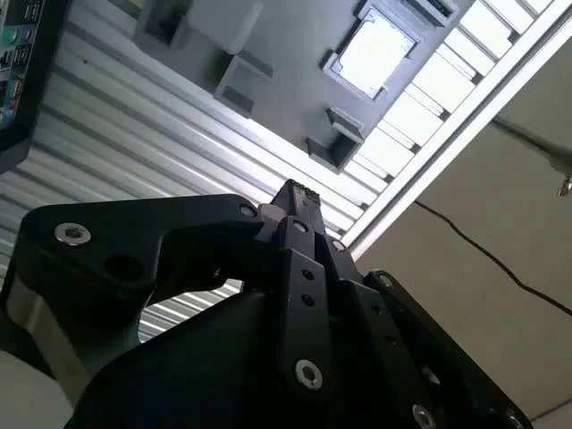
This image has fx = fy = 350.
Question: Is it point <177, 58> or point <88, 237> that's closer to the camera?
Options: point <177, 58> | point <88, 237>
Answer: point <88, 237>

Question: Depth order question: does the desk at pixel <135, 171> come after the cpu at pixel <374, 55> going away from the camera?
Options: No | Yes
Answer: Yes

Question: Give me the range from the camera to point <212, 135>.
Options: 21 cm | 34 cm | 54 cm
Answer: 34 cm

